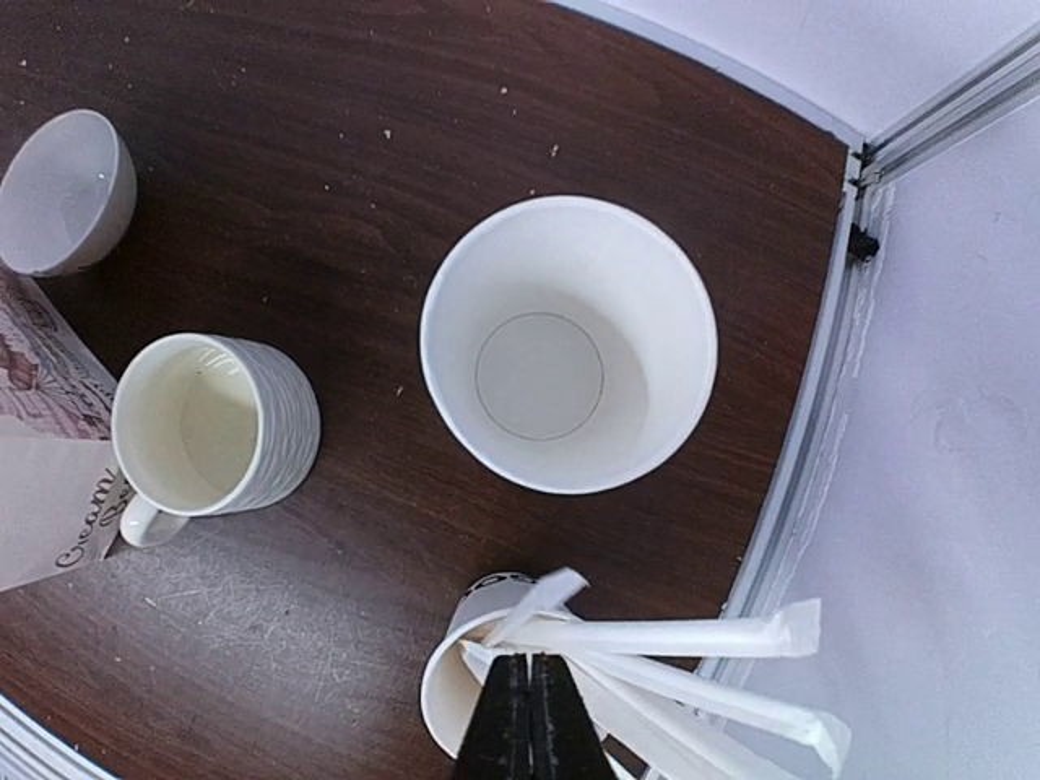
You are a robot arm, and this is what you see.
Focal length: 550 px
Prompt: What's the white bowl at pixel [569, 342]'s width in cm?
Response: 8.7

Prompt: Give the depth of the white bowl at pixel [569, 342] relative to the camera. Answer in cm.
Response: 26.3

